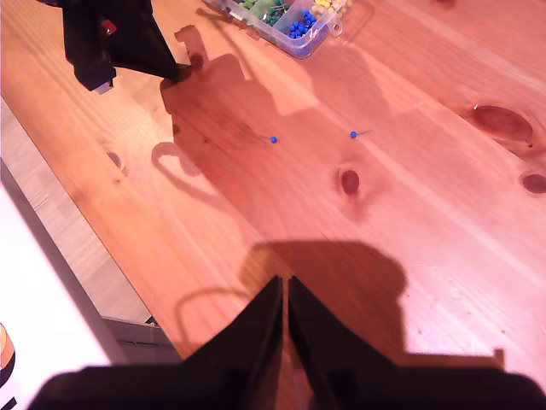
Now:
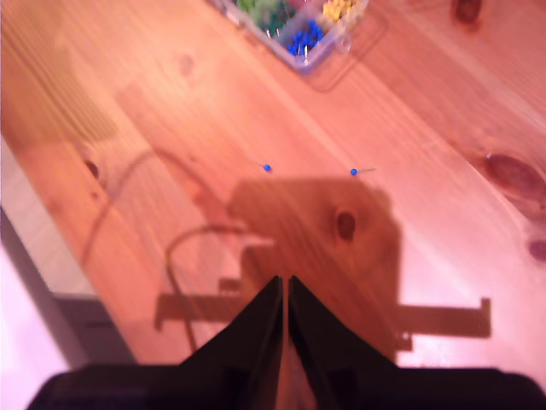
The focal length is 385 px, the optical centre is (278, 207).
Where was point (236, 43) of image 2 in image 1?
[240, 40]
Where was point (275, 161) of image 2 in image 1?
[280, 133]
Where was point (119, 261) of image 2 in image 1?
[141, 237]
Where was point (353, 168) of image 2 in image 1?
[353, 131]
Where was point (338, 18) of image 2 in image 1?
[329, 6]
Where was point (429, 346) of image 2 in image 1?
[439, 281]
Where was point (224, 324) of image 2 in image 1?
[243, 283]
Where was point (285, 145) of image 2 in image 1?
[289, 119]
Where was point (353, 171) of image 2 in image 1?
[353, 133]
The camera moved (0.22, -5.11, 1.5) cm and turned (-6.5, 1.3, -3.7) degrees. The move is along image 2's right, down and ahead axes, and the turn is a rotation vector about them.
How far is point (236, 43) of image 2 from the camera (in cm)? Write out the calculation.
Same point in image 1: (240, 40)
Lens distortion: small
With the camera's turn undone = (240, 40) rotated by (6.5, -1.3, 3.7) degrees = (242, -18)
Parallax in y = -18 - 43 = -61 px
Pixels from centre = -18 - 207 = -225 px
Depth = (focal length × move down - pixels from centre × move ahead) / parallax = (385 × (-5.11) - (-225) × 1.5) / (-61) = (-1967.35 - (-337.5)) / (-61) = -1629.85 / (-61) = 26.7 cm
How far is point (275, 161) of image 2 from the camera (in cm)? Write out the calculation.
Same point in image 1: (280, 133)
Lens distortion: small
With the camera's turn undone = (280, 133) rotated by (6.5, -1.3, 3.7) degrees = (278, 87)
Parallax in y = 87 - 161 = -74 px
Pixels from centre = 87 - 207 = -120 px
Depth = (focal length × move down - pixels from centre × move ahead) / parallax = (385 × (-5.11) - (-120) × 1.5) / (-74) = (-1967.35 - (-180)) / (-74) = -1787.35 / (-74) = 24.2 cm
